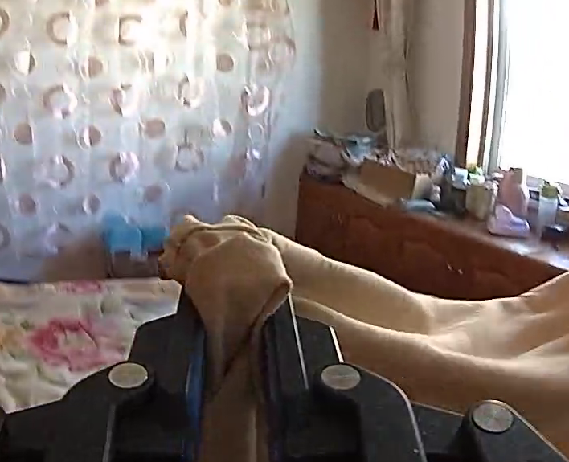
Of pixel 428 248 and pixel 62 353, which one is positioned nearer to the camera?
pixel 62 353

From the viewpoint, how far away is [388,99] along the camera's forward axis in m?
2.462

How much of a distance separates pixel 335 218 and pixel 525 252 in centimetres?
106.2

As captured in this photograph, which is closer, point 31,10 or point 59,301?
point 59,301

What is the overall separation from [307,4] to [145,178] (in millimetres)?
1251

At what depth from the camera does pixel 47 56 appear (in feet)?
6.150

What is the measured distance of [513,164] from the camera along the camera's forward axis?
2116 millimetres

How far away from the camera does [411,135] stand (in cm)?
248.3

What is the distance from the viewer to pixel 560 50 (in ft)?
5.932

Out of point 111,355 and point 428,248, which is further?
point 428,248

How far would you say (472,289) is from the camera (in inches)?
69.24

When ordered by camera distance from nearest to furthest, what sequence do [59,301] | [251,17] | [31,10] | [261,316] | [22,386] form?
[261,316], [22,386], [59,301], [31,10], [251,17]

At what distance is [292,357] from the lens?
0.090 meters

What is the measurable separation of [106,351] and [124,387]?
4.144 feet

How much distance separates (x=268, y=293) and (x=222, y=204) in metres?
2.403

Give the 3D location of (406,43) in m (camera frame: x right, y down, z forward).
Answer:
(0.643, -0.939, 2.375)

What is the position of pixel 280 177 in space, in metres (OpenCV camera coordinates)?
(-0.023, -0.282, 2.610)

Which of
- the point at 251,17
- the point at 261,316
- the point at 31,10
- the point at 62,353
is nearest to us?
the point at 261,316

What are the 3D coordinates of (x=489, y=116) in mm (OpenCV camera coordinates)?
(988, -511, 2184)

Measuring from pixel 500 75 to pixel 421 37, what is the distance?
48.0 centimetres

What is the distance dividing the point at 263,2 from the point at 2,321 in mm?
1899

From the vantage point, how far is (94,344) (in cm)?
124.9

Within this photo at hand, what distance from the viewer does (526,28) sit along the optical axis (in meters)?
1.941
